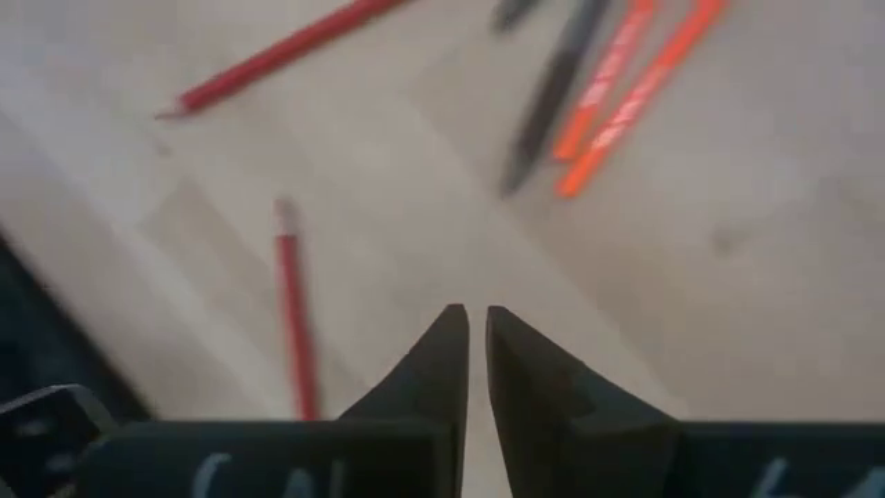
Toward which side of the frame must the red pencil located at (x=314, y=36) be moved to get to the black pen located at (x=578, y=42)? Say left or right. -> right
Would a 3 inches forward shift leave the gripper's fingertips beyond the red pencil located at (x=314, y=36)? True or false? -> false
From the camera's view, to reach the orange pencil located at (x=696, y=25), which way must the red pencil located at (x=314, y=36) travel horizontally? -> right
